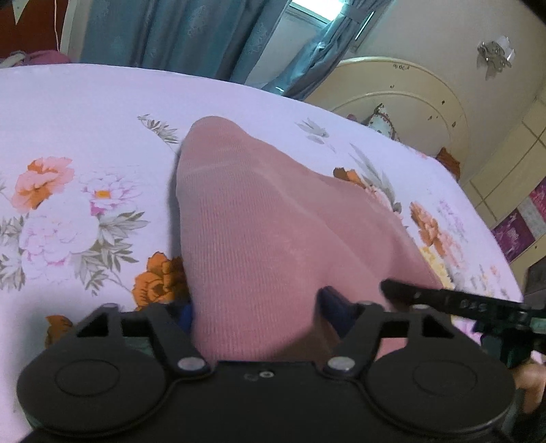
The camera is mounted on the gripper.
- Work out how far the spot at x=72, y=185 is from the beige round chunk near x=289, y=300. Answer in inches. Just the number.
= not in frame
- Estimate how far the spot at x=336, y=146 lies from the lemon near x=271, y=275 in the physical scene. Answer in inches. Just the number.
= not in frame
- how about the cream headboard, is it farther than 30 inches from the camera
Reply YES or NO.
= YES
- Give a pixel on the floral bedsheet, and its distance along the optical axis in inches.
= x=68, y=112, 7.5 inches
